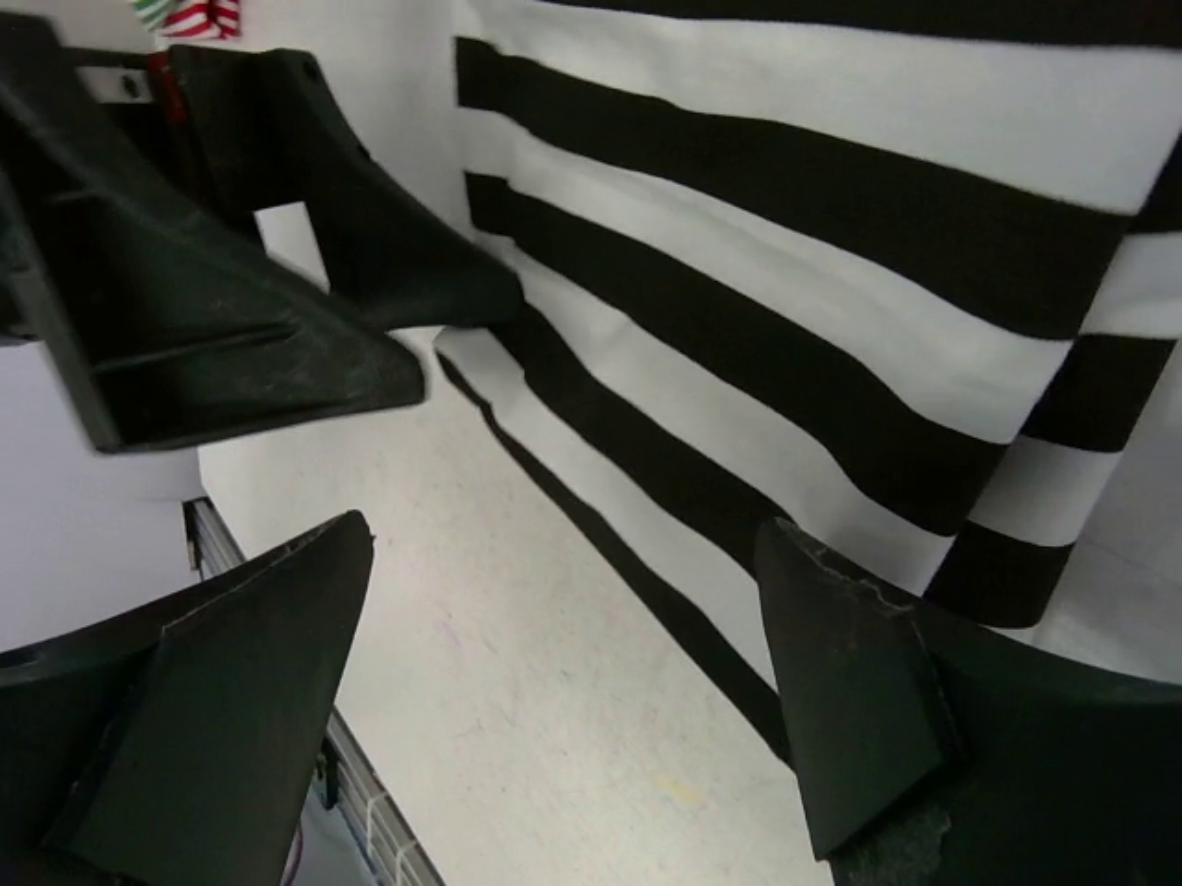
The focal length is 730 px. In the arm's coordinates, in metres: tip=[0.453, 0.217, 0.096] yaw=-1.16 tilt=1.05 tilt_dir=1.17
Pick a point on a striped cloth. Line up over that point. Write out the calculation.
Striped cloth: at (843, 250)
Where the gripper would land: (727, 493)
Gap right in the picture ≈ 0.031 m
Gap up in the picture ≈ 0.058 m
Picture right, in the arm's axes = (cos(yaw), sin(yaw)) = (cos(-1.16), sin(-1.16)) = (0.399, -0.917)
Picture up, in the arm's axes = (-sin(yaw), cos(yaw)) = (0.917, 0.399)
Move = gap right × picture right + gap up × picture up = 0.031 × (0.399, -0.917) + 0.058 × (0.917, 0.399) = (0.066, -0.005) m
Goal = tip + move = (0.453, 0.217) + (0.066, -0.005) = (0.519, 0.212) m
Distance to move = √(0.066² + (-0.005)²) = 0.066 m
Already lined up (within 0.02 m)? 0.066 ≥ 0.02, so no
